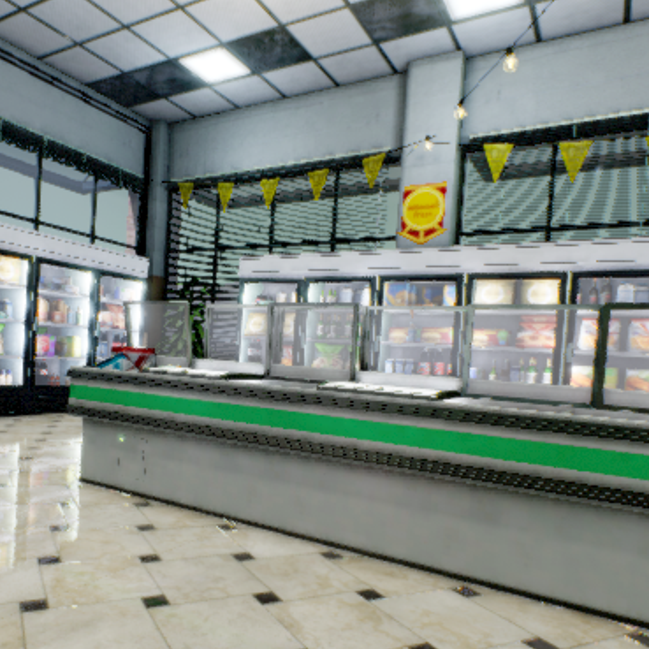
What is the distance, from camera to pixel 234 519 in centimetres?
309

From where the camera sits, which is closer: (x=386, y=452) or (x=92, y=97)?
(x=386, y=452)

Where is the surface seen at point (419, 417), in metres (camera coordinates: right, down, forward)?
(0.41, 0.44, 2.66)

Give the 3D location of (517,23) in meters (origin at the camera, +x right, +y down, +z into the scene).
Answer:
(2.17, -3.48, 7.39)

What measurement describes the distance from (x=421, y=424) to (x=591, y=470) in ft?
2.22

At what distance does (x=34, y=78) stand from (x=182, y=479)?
285 inches

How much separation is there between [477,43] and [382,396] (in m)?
6.52

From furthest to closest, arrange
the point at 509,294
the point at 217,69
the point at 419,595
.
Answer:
the point at 217,69
the point at 509,294
the point at 419,595

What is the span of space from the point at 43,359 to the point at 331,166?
198 inches

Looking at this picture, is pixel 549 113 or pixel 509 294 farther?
pixel 549 113

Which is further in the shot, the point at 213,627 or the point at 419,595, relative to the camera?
the point at 419,595

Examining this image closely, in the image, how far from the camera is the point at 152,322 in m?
9.87

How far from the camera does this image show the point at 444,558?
2.63 m

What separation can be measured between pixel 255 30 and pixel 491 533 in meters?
6.86

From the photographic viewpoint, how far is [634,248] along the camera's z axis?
241 inches

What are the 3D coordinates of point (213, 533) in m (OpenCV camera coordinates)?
(-0.60, 1.12, 2.84)

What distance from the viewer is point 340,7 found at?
6963 mm

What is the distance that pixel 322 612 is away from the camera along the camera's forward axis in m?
2.08

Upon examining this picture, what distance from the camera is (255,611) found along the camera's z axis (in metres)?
2.02

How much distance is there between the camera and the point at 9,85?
296 inches

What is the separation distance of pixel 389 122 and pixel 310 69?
4.42 feet

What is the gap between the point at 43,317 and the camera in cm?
684

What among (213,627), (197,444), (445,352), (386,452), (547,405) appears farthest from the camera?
(445,352)
